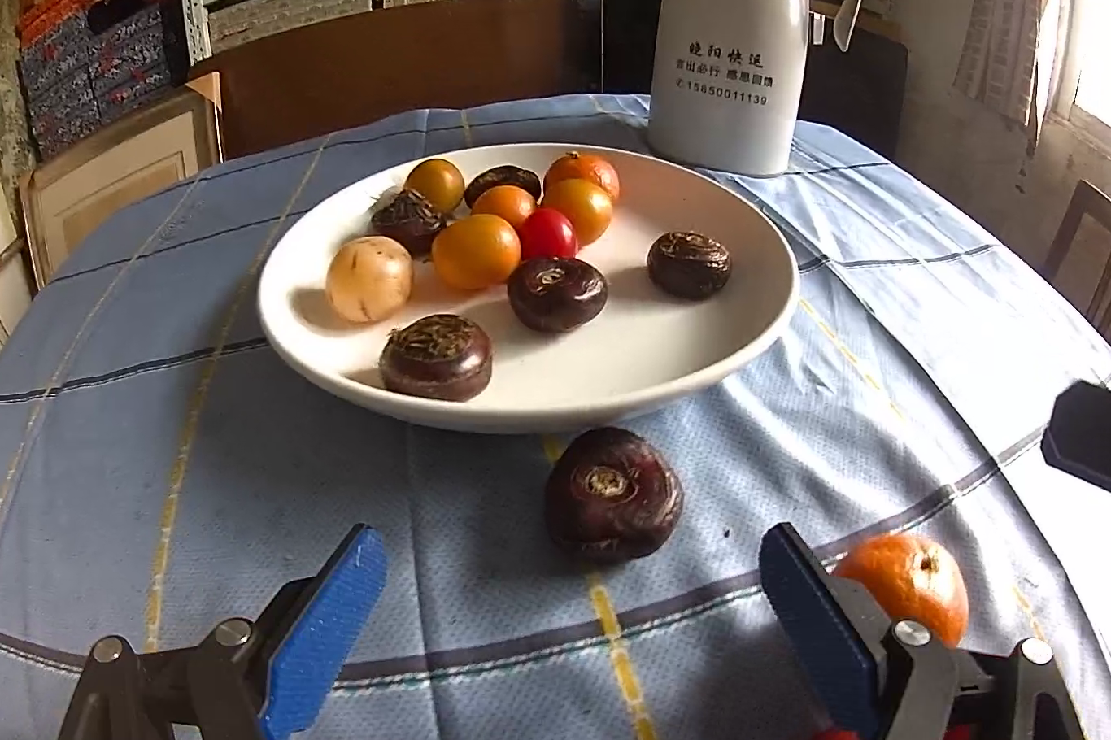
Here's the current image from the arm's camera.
Query: Compared to 70mm, is the dark brown fruit wider? (Y/N)
Result: N
Query: Tell which is farther away: the white thermos jug or the dark brown fruit.
Result: white thermos jug
